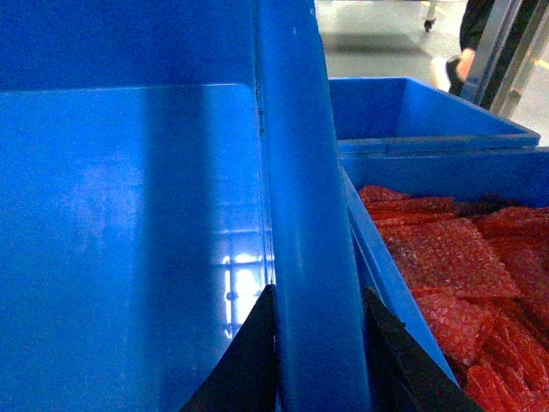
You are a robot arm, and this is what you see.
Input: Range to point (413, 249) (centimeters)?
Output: approx. 40.5 centimeters
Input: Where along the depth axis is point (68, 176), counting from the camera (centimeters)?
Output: approx. 24.3 centimeters
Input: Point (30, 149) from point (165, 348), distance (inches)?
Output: approx. 6.9 inches
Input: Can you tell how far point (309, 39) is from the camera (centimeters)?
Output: approx. 9.1 centimeters
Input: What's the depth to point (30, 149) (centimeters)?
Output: approx. 24.9 centimeters
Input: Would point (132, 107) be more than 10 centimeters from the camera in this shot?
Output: yes
